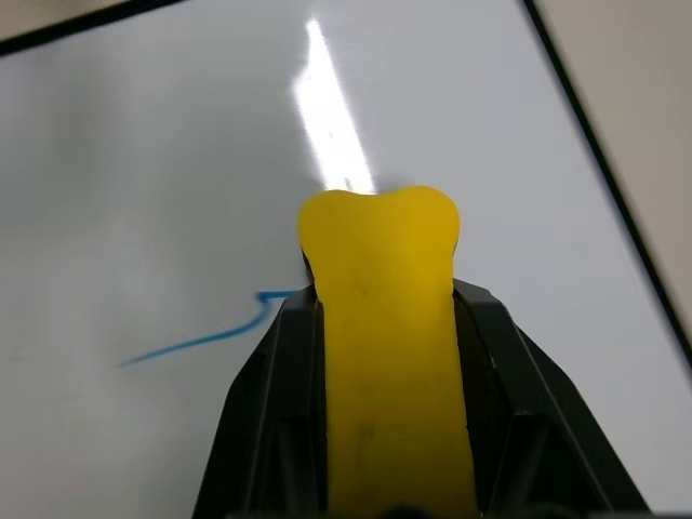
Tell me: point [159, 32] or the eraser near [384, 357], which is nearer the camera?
the eraser near [384, 357]
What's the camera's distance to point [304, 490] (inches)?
2.5 in
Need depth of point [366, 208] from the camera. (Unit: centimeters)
9.3 cm
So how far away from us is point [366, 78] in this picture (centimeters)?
12.8 cm
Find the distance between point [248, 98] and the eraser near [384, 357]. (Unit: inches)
3.4 in
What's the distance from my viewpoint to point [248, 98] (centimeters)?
12.5 cm
